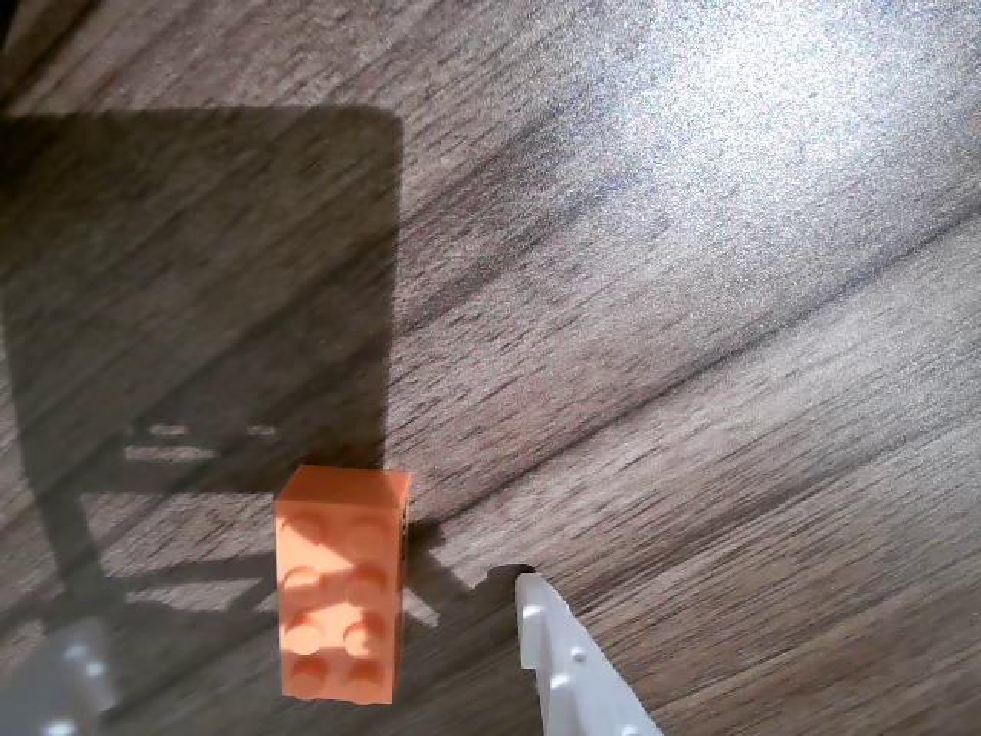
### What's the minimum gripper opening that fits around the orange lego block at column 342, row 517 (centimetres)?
1.6

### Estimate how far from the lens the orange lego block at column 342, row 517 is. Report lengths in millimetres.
71

